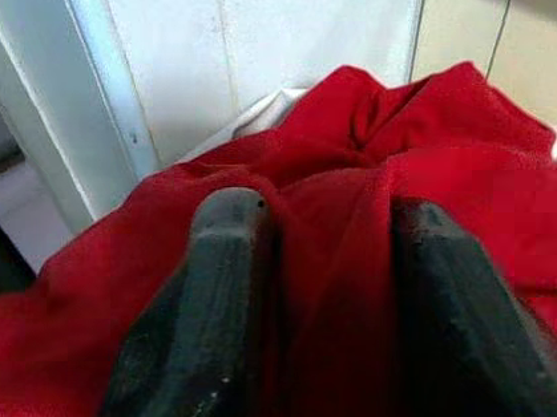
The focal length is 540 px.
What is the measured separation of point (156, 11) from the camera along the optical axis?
21.6 centimetres

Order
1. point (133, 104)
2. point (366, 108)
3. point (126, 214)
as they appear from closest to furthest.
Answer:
1. point (126, 214)
2. point (366, 108)
3. point (133, 104)

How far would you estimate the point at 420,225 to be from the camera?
0.07 m

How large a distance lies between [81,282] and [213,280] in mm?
61

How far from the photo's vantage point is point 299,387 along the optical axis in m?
0.08

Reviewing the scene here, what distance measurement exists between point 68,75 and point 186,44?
0.210ft

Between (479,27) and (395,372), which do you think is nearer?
(395,372)

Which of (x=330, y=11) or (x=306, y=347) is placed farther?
(x=330, y=11)

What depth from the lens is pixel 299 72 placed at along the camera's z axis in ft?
0.97

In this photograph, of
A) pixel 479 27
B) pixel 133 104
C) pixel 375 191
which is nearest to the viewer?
pixel 375 191

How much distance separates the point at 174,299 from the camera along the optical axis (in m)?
0.07

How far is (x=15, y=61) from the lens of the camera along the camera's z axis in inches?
12.54

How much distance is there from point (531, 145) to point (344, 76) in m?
0.07

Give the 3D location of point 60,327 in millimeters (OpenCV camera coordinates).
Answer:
(-41, 22, 104)

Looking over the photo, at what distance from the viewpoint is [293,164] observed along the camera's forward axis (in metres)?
0.16

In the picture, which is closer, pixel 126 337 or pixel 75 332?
pixel 126 337

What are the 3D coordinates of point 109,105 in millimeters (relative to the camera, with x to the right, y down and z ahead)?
(-76, -47, 240)

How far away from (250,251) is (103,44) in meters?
0.17

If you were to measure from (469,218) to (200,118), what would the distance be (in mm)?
190

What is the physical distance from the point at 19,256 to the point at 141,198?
1.454 ft

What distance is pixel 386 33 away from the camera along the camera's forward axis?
0.33 m

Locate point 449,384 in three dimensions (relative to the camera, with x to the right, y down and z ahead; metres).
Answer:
(0.019, 0.020, 0.063)

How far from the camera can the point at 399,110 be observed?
0.594 ft
